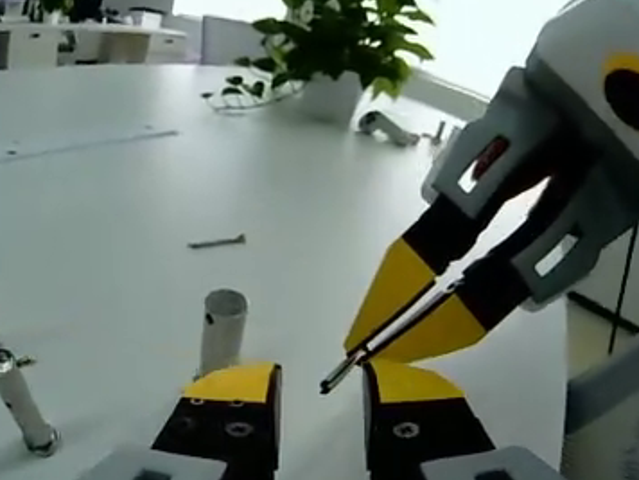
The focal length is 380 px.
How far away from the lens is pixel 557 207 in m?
0.12

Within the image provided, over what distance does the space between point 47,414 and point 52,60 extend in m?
2.86

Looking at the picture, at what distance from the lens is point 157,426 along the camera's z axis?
0.527 ft

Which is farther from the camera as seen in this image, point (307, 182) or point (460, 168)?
point (307, 182)

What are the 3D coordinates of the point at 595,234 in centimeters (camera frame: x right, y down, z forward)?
(10.5, 0.1, 11.7)

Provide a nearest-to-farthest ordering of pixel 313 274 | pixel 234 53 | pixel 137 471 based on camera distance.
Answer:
pixel 137 471 < pixel 313 274 < pixel 234 53

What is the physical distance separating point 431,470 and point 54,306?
0.23 m

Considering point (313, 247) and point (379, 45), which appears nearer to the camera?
point (313, 247)

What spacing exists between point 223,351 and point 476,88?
2.52 meters

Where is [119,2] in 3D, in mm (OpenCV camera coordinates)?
(-2967, -3401, 4213)

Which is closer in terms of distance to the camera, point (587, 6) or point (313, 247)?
point (587, 6)

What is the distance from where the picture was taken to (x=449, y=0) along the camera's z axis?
209.6cm

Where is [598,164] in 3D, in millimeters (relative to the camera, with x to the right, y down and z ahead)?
(107, -25, 115)

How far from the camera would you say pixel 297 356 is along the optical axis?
0.764 feet

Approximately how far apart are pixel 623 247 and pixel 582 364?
836 millimetres

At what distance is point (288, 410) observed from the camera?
195mm

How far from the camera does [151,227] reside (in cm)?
30.7

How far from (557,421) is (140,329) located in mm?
294

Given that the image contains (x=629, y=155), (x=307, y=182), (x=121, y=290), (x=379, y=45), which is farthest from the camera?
(x=379, y=45)

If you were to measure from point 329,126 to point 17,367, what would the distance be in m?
0.78

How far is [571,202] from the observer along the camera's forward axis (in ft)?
0.40

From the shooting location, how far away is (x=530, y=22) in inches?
73.01

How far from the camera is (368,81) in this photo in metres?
0.73
